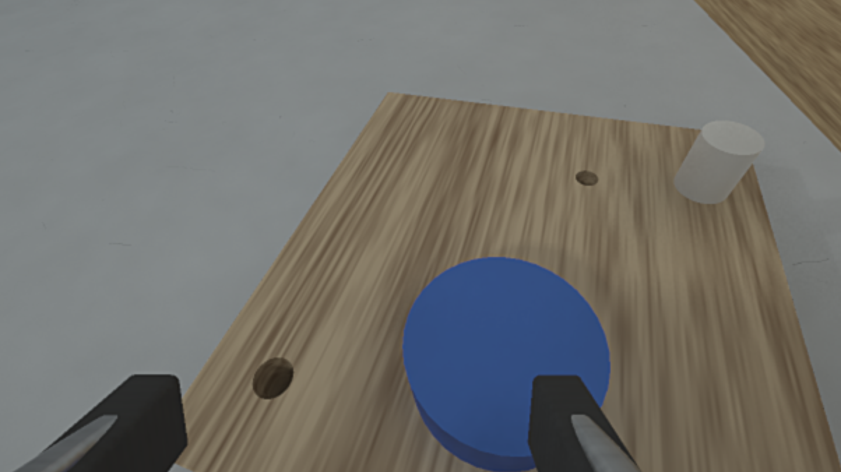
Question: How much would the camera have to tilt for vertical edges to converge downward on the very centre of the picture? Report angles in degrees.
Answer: 38 deg

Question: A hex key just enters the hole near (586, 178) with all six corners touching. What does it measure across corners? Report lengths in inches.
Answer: 0.4 in

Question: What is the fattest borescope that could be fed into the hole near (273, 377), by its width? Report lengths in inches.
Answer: 0.5 in

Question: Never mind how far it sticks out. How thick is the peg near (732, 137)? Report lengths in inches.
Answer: 0.8 in

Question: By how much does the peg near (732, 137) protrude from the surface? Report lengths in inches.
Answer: 1.0 in

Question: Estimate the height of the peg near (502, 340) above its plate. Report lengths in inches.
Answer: 0.9 in

